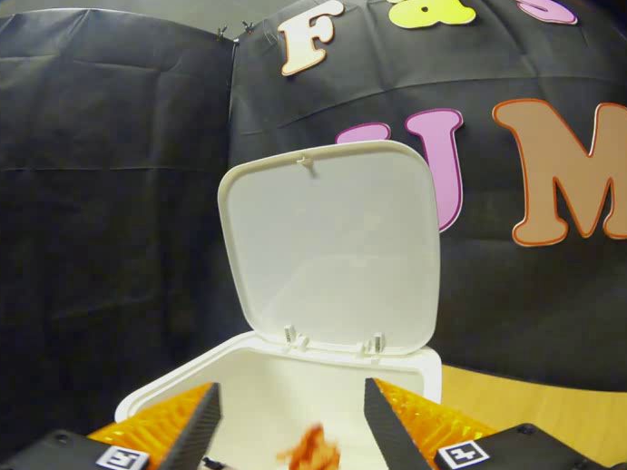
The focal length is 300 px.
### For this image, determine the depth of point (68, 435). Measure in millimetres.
51 mm or so.

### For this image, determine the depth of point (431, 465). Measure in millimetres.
61 mm or so.

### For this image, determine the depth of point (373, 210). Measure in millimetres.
252 mm or so.

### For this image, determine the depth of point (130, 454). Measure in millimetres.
53 mm or so.

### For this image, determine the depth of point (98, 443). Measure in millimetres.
53 mm or so.

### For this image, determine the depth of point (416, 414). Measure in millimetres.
98 mm or so.

